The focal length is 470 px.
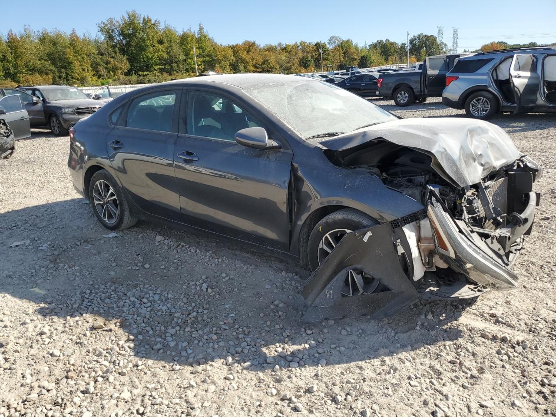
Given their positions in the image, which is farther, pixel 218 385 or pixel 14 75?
pixel 14 75

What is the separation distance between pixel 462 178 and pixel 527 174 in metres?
1.09

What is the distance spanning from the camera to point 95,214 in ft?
18.8

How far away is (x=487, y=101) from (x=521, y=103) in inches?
33.7

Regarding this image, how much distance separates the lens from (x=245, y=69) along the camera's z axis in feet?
228

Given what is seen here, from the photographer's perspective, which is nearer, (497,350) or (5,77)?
(497,350)

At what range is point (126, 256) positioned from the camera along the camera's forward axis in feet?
15.9

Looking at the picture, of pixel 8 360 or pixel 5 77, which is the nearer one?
pixel 8 360

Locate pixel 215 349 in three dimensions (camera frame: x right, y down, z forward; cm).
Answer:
(-44, 99, 327)

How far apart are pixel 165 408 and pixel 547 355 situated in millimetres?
2374

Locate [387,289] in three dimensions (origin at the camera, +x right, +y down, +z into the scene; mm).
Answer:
(773, 568, 3295)

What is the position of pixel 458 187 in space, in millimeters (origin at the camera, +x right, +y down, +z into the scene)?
(1308, -149, 3381)

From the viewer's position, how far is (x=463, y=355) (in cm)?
300

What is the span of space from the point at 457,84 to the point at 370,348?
11.2 metres

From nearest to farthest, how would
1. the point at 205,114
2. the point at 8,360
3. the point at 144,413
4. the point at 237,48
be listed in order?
the point at 144,413
the point at 8,360
the point at 205,114
the point at 237,48

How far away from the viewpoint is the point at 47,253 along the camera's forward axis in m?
4.98

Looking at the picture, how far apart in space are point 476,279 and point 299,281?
1538 mm

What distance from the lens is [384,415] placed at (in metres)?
2.54

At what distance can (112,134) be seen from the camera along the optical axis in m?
5.13

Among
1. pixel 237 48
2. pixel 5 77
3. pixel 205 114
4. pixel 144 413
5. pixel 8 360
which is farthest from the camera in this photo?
pixel 237 48

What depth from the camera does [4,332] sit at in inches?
140

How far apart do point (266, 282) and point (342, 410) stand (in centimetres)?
165

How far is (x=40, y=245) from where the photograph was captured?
5.21 metres
